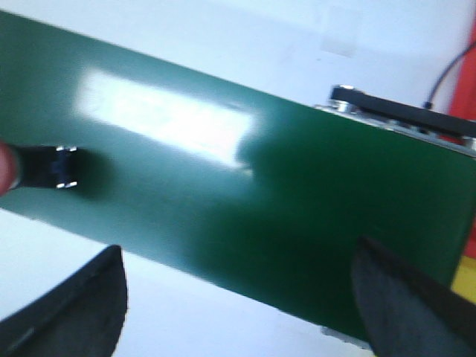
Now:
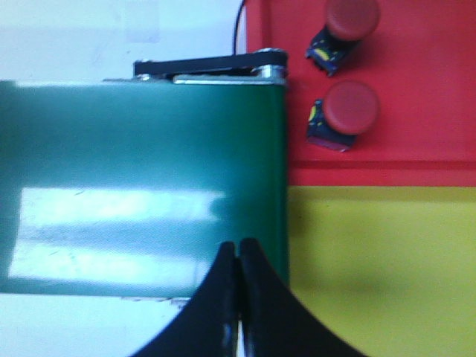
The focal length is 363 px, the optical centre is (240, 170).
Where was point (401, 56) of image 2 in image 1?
out of view
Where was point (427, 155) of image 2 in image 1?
out of view
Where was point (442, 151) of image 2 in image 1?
out of view
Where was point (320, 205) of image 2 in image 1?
[460, 266]
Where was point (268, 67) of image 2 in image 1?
out of view
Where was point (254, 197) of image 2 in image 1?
[429, 261]
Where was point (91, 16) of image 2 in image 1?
[292, 11]
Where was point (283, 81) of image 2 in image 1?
out of view
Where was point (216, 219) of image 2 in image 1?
hidden
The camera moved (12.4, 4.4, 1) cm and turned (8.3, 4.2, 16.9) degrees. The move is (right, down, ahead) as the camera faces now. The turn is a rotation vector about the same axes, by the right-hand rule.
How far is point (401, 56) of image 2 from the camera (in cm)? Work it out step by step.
Same point in image 1: out of view, so can't triangulate
Depth ≈ 33.4 cm
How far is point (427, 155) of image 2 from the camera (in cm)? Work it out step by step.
Same point in image 1: out of view, so can't triangulate
Depth ≈ 31.9 cm
